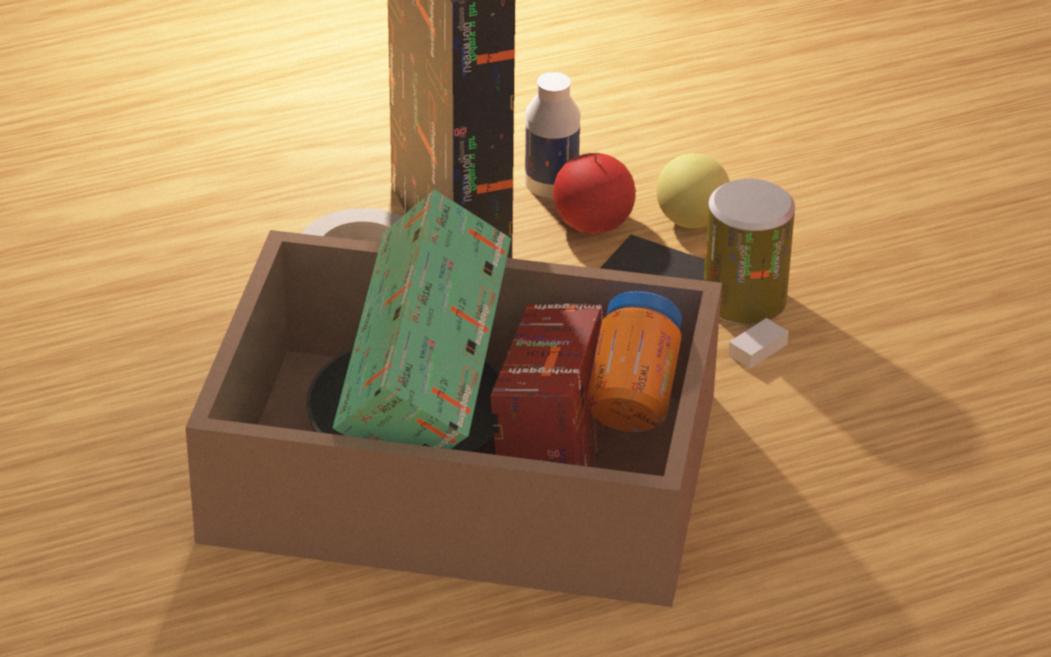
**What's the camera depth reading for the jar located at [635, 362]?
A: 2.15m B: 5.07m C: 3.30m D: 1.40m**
A: 2.15m

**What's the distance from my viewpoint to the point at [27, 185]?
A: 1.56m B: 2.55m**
B: 2.55m

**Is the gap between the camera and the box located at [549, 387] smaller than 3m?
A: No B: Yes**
B: Yes

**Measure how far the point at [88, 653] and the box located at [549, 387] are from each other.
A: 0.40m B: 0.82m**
A: 0.40m

